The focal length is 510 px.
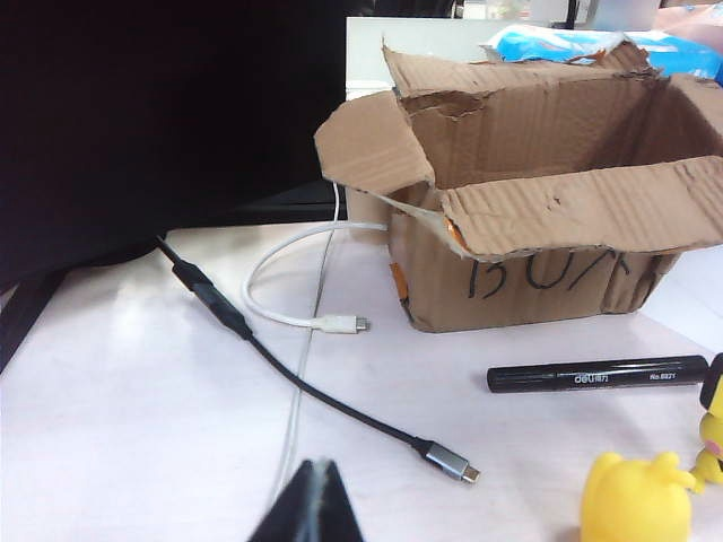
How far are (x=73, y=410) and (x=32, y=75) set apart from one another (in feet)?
0.61

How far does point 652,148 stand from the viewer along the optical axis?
0.37m

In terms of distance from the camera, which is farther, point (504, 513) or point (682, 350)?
point (682, 350)

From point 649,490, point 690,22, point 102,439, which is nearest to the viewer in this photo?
point 649,490

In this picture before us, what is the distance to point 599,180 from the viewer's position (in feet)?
0.91

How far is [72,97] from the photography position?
293mm

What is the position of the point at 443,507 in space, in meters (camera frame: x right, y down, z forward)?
(0.035, 0.114, 0.250)

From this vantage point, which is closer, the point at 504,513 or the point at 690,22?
the point at 504,513

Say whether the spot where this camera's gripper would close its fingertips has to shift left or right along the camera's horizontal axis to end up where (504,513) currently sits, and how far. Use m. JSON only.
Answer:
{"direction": "right", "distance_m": 0.074}

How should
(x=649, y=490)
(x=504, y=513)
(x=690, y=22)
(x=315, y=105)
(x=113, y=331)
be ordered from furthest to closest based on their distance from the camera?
(x=690, y=22) → (x=315, y=105) → (x=113, y=331) → (x=504, y=513) → (x=649, y=490)

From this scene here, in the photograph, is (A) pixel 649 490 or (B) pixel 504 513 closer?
(A) pixel 649 490

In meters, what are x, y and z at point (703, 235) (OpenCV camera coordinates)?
(0.172, -0.019, 0.266)

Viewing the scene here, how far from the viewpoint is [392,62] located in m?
0.35

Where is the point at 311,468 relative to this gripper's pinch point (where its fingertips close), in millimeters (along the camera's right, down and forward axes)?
(-22, 64, 172)

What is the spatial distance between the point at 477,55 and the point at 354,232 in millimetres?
264

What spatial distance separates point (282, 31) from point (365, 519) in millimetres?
327

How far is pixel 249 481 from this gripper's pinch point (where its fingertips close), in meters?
0.18

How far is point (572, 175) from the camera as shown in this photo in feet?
0.92

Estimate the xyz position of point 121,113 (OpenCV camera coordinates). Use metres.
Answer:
(-0.154, -0.098, 0.317)

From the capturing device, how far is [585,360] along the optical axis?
1.137 feet

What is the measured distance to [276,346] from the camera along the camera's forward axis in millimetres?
348

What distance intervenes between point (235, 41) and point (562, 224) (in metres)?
0.25

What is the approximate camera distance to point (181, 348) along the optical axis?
13.54 inches

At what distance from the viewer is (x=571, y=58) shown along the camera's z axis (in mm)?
431

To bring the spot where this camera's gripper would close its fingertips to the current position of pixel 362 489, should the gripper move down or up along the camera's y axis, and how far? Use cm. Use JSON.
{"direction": "down", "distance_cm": 7.1}

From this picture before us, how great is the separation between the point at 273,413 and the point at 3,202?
195mm

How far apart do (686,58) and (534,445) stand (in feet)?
1.25
